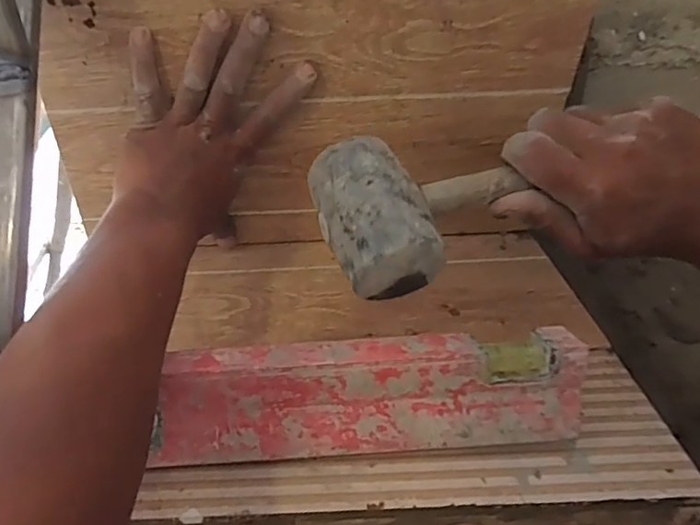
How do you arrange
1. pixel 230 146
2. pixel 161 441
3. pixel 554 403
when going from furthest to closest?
pixel 230 146 > pixel 554 403 > pixel 161 441

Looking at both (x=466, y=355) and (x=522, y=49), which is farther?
(x=522, y=49)

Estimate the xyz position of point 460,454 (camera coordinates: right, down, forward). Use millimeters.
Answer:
(61, 110, 326)

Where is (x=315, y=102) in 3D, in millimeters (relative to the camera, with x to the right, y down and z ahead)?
(-28, -123, 387)

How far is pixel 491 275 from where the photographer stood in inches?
17.82

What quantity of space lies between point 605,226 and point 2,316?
32.9 centimetres

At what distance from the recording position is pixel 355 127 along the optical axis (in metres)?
0.400

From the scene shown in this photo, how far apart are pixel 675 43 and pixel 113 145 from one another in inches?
17.18

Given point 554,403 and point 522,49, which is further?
point 522,49

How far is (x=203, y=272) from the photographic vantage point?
0.433m

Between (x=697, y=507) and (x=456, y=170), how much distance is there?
0.255 metres

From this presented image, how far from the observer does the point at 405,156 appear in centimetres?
42.0

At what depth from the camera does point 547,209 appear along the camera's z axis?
0.329 metres

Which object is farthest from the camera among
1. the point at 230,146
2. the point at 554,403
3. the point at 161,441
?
the point at 230,146

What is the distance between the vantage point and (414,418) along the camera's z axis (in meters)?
0.310

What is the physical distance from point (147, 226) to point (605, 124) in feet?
0.889

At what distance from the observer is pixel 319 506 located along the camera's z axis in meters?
0.296

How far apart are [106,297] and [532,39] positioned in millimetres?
332

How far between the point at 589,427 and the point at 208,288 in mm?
277

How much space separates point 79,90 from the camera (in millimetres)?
349

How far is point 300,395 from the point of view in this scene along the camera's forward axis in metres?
0.295

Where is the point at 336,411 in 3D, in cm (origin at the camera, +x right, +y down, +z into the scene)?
(-1.0, 8.2, 30.3)

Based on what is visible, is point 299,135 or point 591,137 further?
point 299,135
